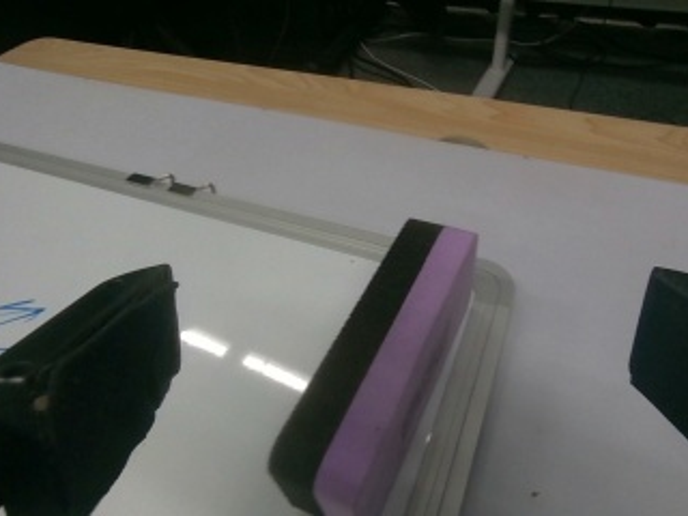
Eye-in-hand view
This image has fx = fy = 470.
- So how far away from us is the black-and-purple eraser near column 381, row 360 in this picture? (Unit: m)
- 0.146 m
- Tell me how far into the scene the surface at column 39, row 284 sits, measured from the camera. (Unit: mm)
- 253 mm
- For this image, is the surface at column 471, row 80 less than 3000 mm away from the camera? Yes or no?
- Yes
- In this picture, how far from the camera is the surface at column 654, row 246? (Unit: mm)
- 241 mm
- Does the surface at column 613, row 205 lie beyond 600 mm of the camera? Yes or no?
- No
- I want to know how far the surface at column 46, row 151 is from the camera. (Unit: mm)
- 360 mm
